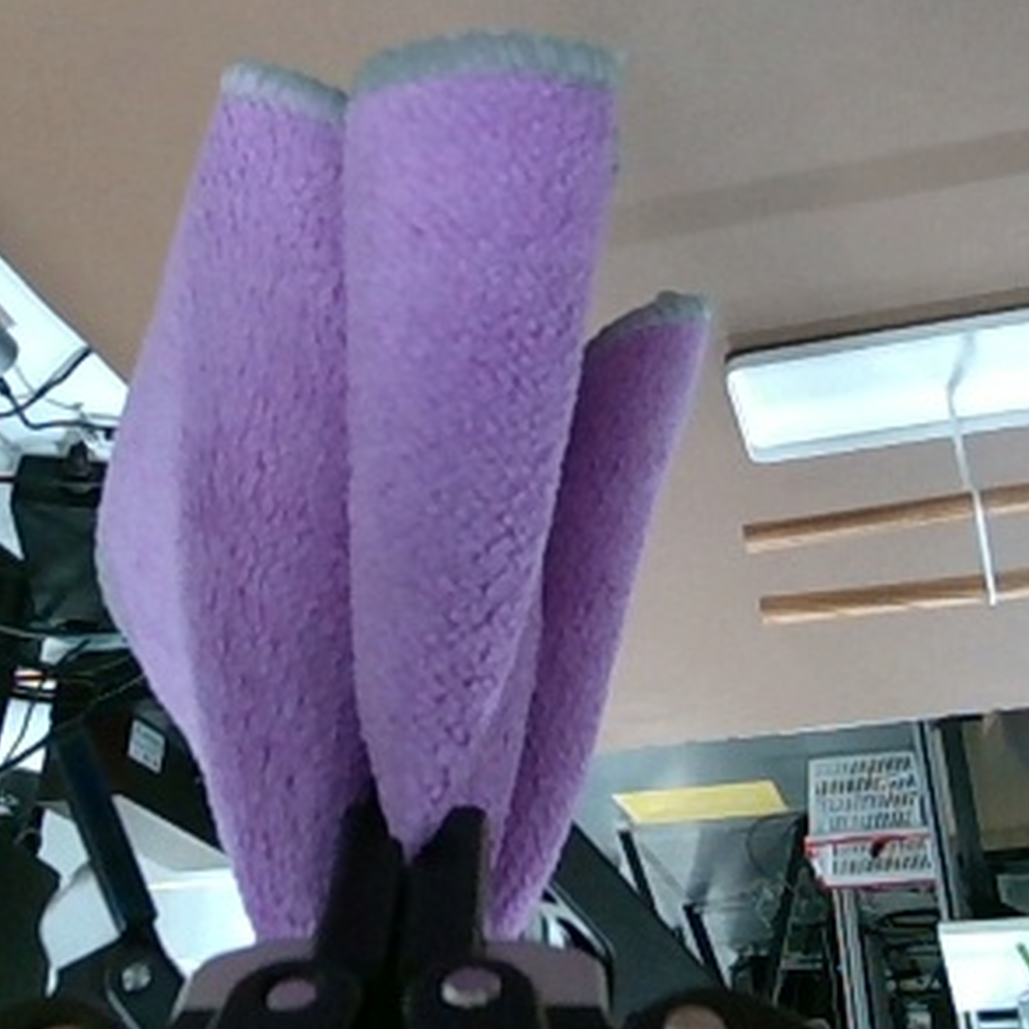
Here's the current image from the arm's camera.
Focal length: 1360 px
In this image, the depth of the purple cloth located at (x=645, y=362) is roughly 18.2 cm.
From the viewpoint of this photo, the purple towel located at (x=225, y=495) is 16.5 cm away.
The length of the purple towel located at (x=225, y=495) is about 9.4 cm.
